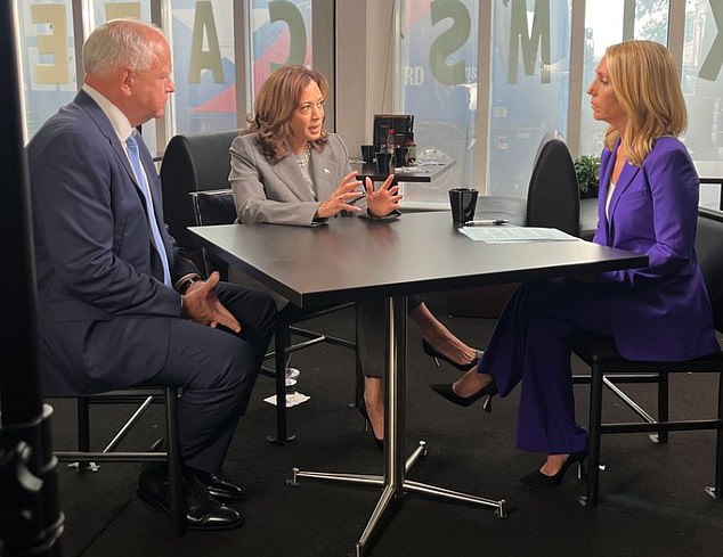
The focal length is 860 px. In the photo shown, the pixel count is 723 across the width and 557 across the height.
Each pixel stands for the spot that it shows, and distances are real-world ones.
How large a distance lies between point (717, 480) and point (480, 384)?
720mm

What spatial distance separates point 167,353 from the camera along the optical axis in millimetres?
2102

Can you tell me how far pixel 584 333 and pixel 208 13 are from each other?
13.3 feet

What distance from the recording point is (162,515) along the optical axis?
229 centimetres

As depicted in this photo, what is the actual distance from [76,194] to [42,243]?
0.50 ft

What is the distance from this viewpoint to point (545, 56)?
5.08 meters

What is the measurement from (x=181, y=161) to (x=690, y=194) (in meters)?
2.14

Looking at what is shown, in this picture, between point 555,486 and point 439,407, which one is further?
point 439,407

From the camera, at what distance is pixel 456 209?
2.53 m

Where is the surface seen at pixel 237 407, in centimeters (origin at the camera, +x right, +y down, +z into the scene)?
(-32, 33, 221)

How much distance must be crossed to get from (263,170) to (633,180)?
3.73ft

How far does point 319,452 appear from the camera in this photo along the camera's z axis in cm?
272

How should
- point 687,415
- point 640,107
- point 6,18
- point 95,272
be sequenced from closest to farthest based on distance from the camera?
point 6,18 → point 95,272 → point 640,107 → point 687,415

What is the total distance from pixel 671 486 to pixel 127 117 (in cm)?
183

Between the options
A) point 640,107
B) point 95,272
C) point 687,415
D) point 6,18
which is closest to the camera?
point 6,18

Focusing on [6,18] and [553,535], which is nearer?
[6,18]

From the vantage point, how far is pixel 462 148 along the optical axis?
5.31 m

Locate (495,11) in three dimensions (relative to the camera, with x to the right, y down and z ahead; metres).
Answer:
(0.79, -1.57, 5.07)

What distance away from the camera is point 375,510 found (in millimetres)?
2223

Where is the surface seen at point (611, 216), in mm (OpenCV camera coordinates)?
(708, -174, 2439)

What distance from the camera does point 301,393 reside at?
3.28 m

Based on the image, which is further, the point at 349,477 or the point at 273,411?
the point at 273,411

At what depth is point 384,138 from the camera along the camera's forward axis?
442 cm
